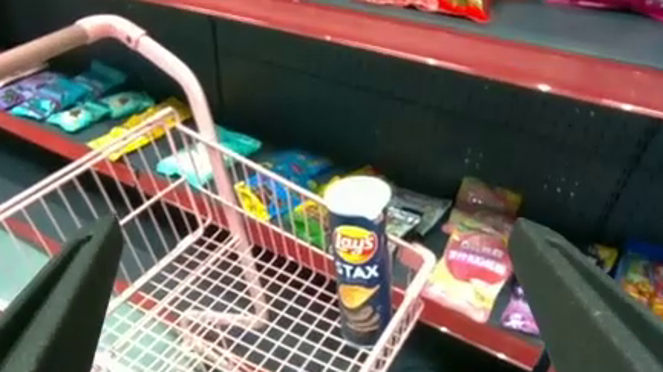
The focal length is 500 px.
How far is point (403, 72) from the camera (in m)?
0.906
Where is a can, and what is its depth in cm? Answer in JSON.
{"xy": [357, 280], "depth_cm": 55.0}
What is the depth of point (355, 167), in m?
1.066
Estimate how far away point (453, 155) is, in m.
0.949
